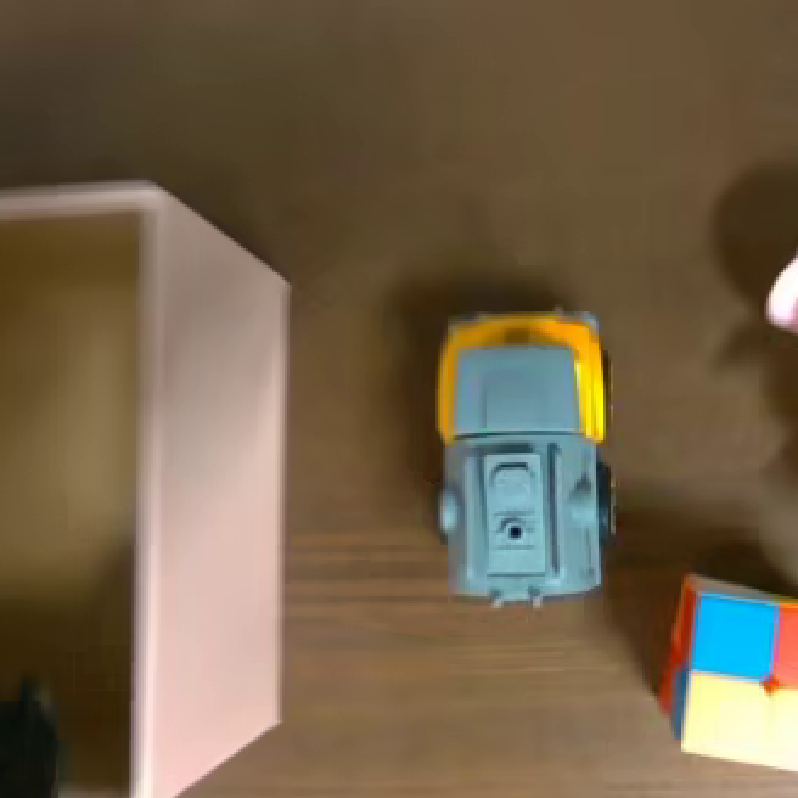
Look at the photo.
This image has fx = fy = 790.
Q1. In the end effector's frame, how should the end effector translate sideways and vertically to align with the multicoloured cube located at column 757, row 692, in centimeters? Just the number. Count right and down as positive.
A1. (9.9, 10.5)

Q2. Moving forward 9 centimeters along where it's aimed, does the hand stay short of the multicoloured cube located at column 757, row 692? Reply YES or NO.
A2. YES.

